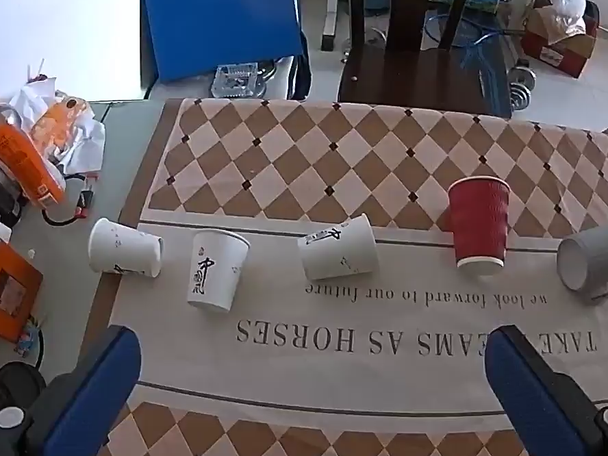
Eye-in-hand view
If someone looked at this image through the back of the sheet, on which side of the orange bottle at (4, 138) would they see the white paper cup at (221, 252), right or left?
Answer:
Left.
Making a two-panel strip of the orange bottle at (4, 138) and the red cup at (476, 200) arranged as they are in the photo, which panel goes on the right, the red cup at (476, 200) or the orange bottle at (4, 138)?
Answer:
The red cup.
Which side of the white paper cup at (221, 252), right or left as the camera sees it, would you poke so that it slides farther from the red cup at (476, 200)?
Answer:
Right.
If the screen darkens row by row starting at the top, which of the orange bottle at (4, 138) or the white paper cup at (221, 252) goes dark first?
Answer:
The orange bottle.
